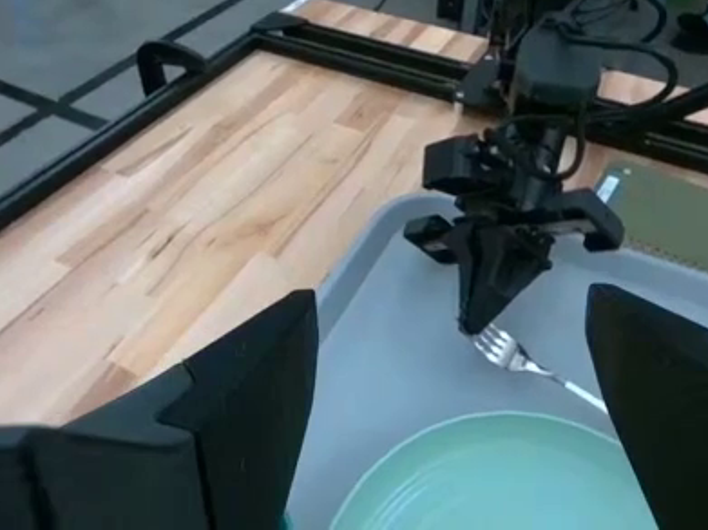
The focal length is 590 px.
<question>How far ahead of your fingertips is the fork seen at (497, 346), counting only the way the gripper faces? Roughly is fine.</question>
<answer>roughly 29 centimeters</answer>
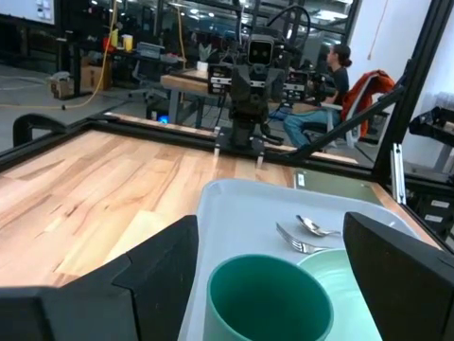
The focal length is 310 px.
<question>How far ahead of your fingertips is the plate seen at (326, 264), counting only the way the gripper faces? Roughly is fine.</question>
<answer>roughly 22 centimeters</answer>
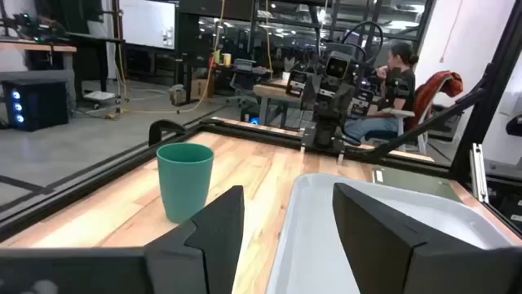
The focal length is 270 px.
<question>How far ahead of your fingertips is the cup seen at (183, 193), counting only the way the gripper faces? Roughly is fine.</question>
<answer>roughly 22 centimeters</answer>
